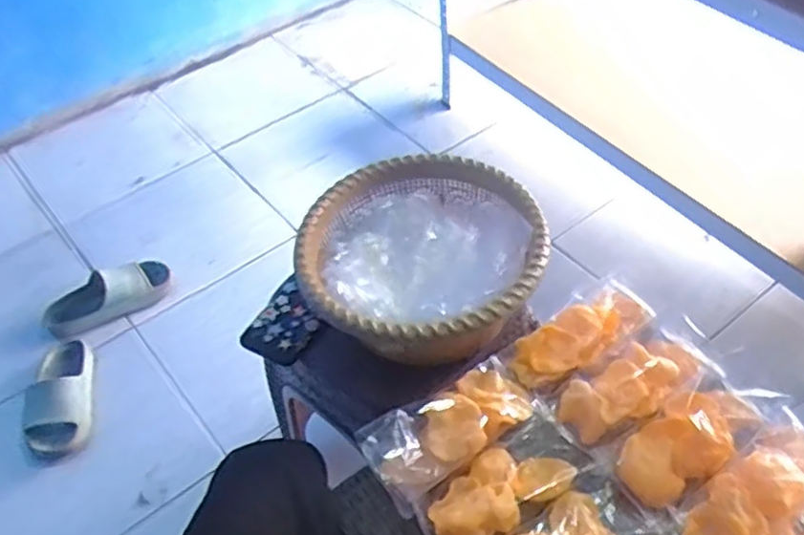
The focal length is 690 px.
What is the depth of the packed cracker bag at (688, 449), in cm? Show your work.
Edges: (631, 494), (736, 396)
Real span ~ 14.8 cm
Span in pixels = sqrt((736 - 631)**2 + (494 - 396)**2) = 144 px
Distance = focal length * real span / span in pixels = 690 * 14.8 / 144 = 70.9 cm
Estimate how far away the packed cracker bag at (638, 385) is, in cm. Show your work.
Edges: (561, 423), (687, 347)
Real span ~ 16.0 cm
Span in pixels = sqrt((687 - 561)**2 + (423 - 347)**2) = 147 px
Distance = focal length * real span / span in pixels = 690 * 16.0 / 147 = 75.1 cm
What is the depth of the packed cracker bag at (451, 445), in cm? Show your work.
Edges: (374, 472), (505, 366)
Real span ~ 17.4 cm
Span in pixels = sqrt((505 - 374)**2 + (472 - 366)**2) = 169 px
Distance = focal length * real span / span in pixels = 690 * 17.4 / 169 = 71.0 cm
